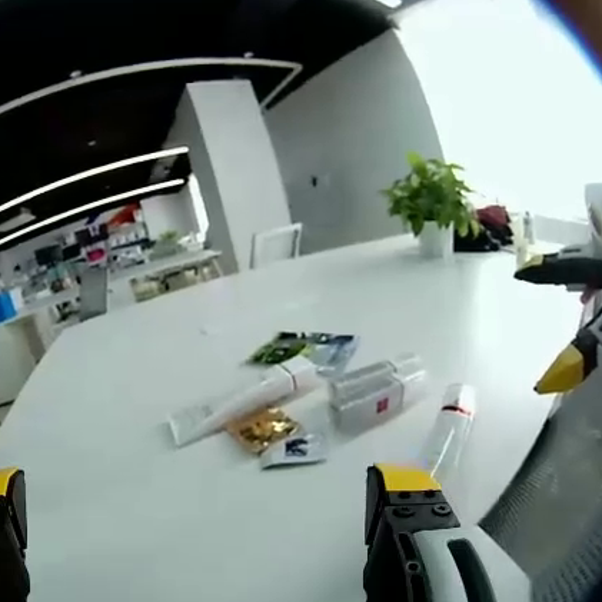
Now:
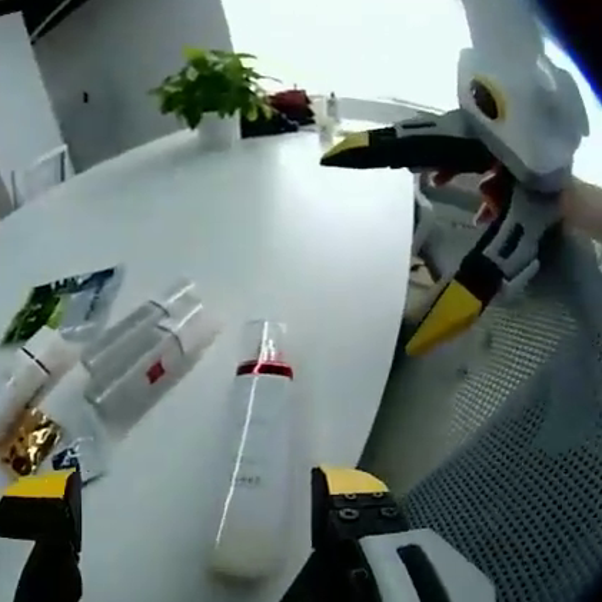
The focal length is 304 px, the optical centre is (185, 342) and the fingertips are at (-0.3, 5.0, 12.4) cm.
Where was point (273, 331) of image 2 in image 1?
[468, 392]
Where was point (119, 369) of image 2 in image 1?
[360, 394]
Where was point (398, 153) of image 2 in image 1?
[555, 273]
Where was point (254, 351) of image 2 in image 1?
[453, 401]
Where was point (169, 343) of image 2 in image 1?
[397, 389]
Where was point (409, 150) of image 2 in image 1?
[567, 271]
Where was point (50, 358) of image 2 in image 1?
[299, 379]
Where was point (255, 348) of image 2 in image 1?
[454, 399]
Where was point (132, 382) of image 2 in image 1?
[367, 405]
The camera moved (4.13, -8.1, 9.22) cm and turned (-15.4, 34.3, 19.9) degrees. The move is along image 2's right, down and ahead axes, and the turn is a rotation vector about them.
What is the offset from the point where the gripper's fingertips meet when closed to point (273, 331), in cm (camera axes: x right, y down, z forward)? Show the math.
Same point in image 1: (468, 392)
Lens distortion: too large to triangulate
Depth by eye ≈ 20.7 cm
Right of the camera ≈ 6.2 cm
Down from the camera ≈ -0.8 cm
Offset = (right, down, depth) - fingertips = (6.2, -0.8, 20.7) - (-0.3, 5.0, 12.4) = (6.5, -5.8, 8.3) cm
Between the fingers? no
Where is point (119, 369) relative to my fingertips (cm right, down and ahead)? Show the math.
Same point in image 1: (360, 394)
Lens distortion: large, but it mostly cancels out here
Without the rotation = (360, 394) rotated by (15.4, -34.3, -19.9) degrees = (157, 284)
Disparity in y = 284 - 369 = -85 px
Pixels from centre = 284 - 342 = -58 px
Depth = (focal length * move down - pixels from centre * move ahead) / disparity = (304 * (-8.1) - (-58) * 9.22) / (-85) = (-2462.4 - (-534.76)) / (-85) = -1927.64 / (-85) = 22.7 cm
Right of the camera = (x - centre x) * depth / focal length = (119 - 185) * 22.7 / 304 = -4.9 cm
Down from the camera = (y - centre y) * depth / focal length = (369 - 342) * 22.7 / 304 = 2.0 cm
Offset = (right, down, depth) - fingertips = (-4.9, 2.0, 22.7) - (-0.3, 5.0, 12.4) = (-4.6, -3.0, 10.3) cm
Between the fingers? no
